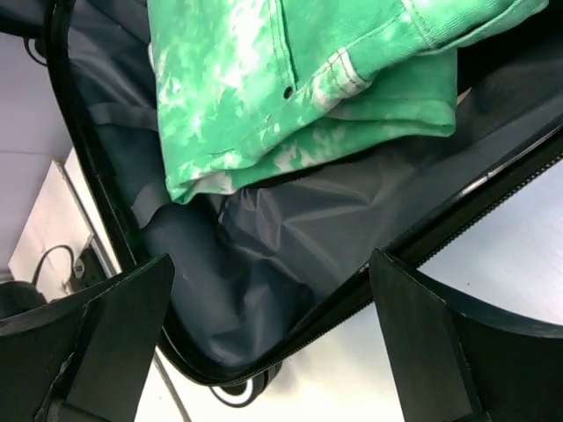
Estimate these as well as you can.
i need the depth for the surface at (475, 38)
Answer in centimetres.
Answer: About 13.7 centimetres
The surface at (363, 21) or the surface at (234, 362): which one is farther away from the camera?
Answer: The surface at (234, 362)
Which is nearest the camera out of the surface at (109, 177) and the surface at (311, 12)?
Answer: The surface at (311, 12)
